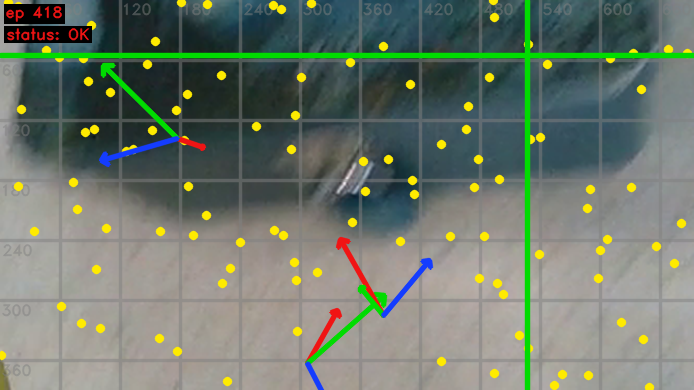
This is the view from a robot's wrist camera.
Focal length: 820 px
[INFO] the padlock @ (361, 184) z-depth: 23cm
